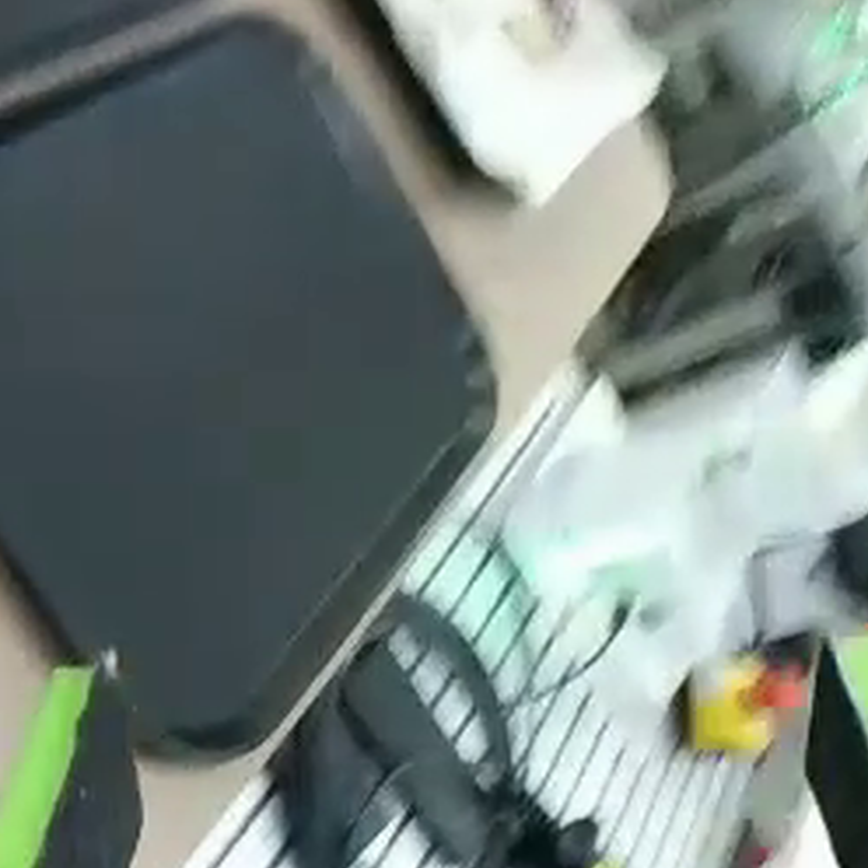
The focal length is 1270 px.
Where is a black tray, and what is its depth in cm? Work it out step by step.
Location: (173, 327)
Edge pixels: (43, 105), (349, 632)
Apparent size = √((349 - 43)² + (632 - 105)²) = 609 px
Physical size ≈ 26.2 cm
Distance from the camera = focal length × physical size / apparent size = 1270 × 26.2 / 609 = 54.6 cm
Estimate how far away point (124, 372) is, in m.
0.498
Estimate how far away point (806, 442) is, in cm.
87.2
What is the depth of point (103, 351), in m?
0.493
